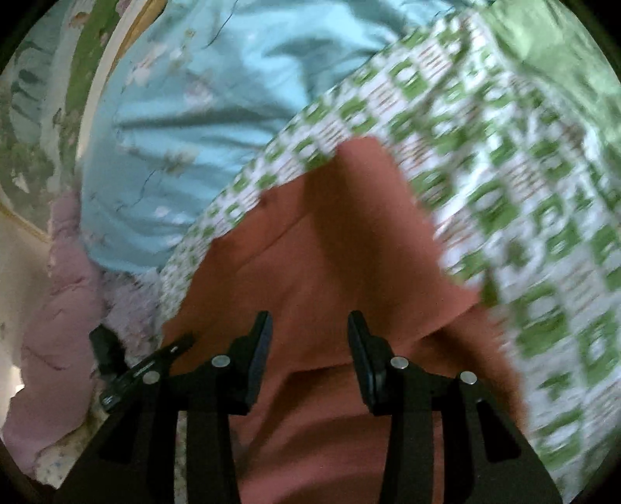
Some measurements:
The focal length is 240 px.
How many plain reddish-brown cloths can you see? One
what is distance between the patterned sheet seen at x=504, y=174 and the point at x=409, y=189 93 millimeters
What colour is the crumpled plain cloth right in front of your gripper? Reddish brown
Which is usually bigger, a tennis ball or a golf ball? A tennis ball
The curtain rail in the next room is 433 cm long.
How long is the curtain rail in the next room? 433 cm
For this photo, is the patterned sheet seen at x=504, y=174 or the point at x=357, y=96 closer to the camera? The patterned sheet seen at x=504, y=174
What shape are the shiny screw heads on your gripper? Round
